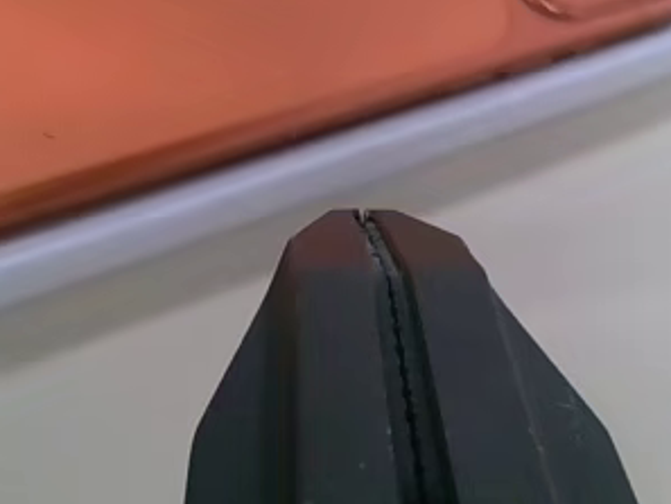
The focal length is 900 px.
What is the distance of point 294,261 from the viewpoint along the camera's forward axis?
80 mm

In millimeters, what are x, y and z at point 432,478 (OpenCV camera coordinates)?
(7, 15, 63)

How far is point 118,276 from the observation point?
15.0cm

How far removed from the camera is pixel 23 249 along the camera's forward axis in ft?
0.456

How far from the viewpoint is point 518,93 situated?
177mm

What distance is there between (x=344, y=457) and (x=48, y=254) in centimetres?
9.2

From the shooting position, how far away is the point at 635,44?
191mm

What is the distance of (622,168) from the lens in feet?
0.619

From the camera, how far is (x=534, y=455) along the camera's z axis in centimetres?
6.5

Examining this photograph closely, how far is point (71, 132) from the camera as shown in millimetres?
140

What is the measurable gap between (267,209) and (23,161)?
0.044 m

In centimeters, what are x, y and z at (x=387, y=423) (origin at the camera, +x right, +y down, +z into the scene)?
(0.4, 1.2, 6.5)

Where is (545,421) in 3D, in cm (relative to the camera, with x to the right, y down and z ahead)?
(1.6, 1.2, 6.8)

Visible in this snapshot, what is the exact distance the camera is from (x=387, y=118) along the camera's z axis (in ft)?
0.543
